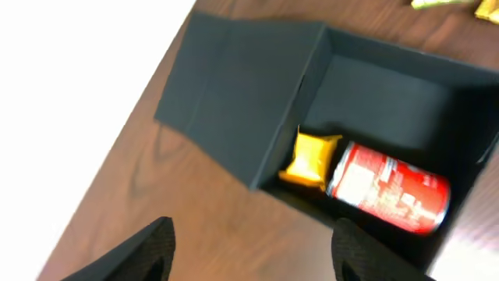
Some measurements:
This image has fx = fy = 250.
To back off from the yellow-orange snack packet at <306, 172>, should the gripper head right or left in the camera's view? Left
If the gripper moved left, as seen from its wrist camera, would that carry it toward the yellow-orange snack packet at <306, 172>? No
